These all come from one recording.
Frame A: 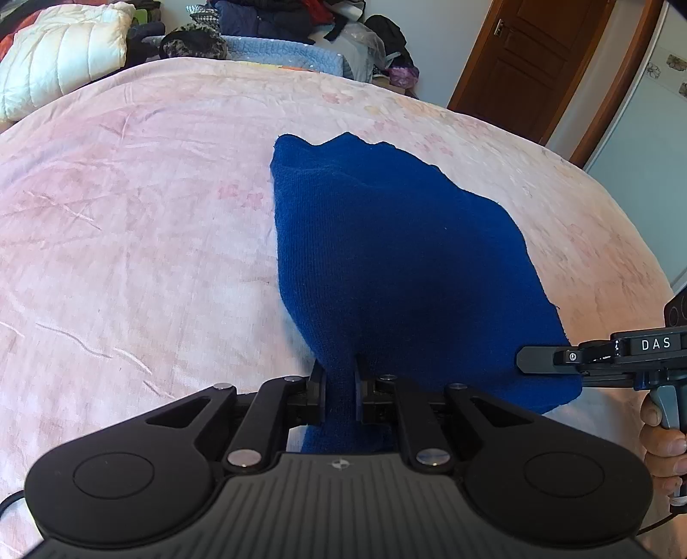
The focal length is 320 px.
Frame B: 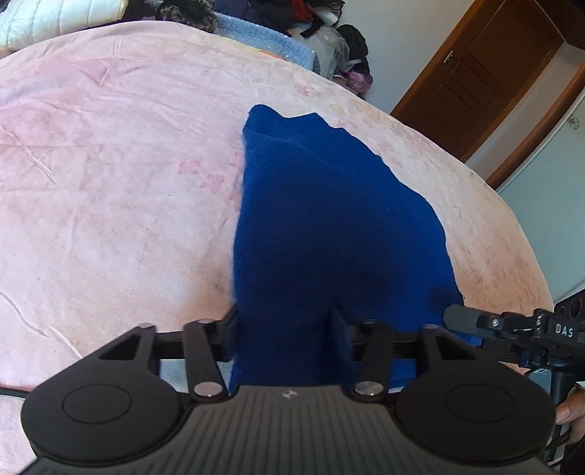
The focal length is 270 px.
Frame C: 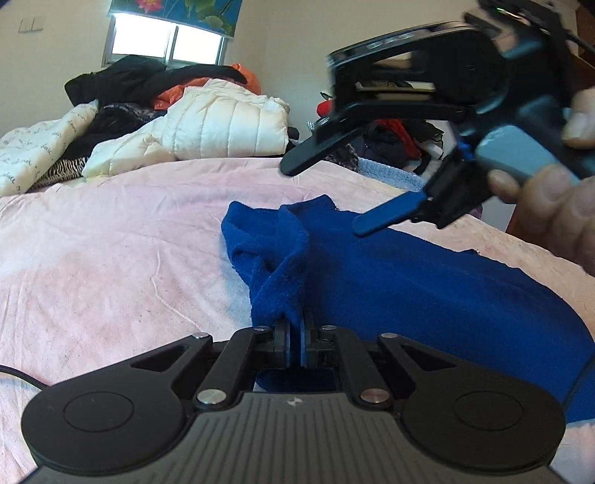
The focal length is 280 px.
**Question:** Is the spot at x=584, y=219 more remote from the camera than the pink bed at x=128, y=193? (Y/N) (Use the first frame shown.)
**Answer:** Y.

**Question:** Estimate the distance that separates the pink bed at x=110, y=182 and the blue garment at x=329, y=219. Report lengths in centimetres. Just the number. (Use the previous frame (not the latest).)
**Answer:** 16.6

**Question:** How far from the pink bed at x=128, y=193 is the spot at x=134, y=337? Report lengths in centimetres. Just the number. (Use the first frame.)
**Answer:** 14.1

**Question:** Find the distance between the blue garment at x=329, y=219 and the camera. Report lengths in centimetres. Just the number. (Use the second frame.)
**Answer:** 18.6

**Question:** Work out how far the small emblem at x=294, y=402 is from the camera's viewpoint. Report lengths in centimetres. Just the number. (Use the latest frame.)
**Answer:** 5.8

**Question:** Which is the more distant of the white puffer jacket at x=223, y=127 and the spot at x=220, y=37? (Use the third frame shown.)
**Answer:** spot at x=220, y=37

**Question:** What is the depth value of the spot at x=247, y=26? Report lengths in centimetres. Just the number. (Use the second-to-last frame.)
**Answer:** 59.4

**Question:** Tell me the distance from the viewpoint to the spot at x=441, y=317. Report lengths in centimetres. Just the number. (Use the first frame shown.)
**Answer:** 19.7

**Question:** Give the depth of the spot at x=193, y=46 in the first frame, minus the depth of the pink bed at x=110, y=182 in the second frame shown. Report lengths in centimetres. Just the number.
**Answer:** 29.1

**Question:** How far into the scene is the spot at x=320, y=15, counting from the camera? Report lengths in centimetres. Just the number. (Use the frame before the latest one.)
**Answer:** 115.5

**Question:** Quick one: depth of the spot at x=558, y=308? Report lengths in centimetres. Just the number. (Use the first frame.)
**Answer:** 28.7

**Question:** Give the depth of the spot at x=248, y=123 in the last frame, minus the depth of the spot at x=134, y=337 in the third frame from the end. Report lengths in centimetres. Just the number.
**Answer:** 36.8

